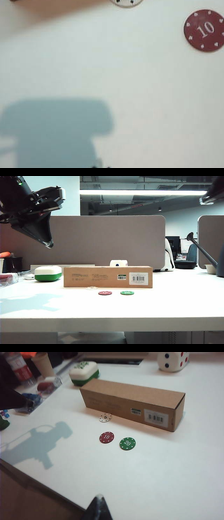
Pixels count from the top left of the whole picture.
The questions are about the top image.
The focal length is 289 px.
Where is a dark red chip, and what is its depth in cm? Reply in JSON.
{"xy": [206, 30], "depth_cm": 25.6}
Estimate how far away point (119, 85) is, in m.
0.24
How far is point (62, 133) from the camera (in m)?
0.23
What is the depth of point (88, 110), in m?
0.23
